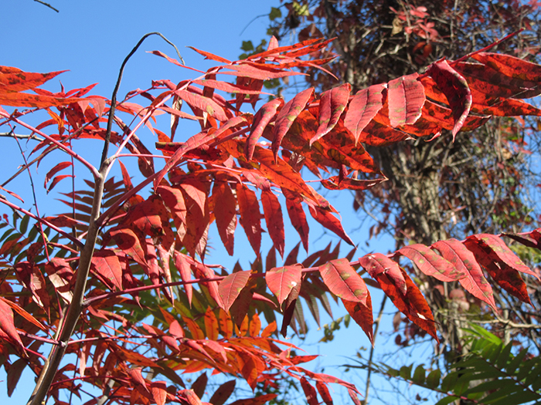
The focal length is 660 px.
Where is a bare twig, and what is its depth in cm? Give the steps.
Position in the image: (119, 85)
Opposite edges: (100, 165), (154, 32)
Size in the image = √((154 − 100)² + (165 − 32)²) = 144 px
Actual size ≈ 11.9 cm
Distance from the camera = focal length × actual size / size in the image = 660 × 11.9 / 144 = 54.5 cm
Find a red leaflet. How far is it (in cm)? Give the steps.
Position in the image: (400, 290)
Opposite edges: (369, 254), (438, 341)
Size in the image = √((438 − 369)² + (341 − 254)²) = 111 px
Actual size ≈ 8.2 cm
Distance from the camera = focal length × actual size / size in the image = 660 × 8.2 / 111 = 48.8 cm
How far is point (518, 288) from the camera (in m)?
0.51
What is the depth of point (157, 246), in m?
0.58
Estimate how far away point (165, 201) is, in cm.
54.4
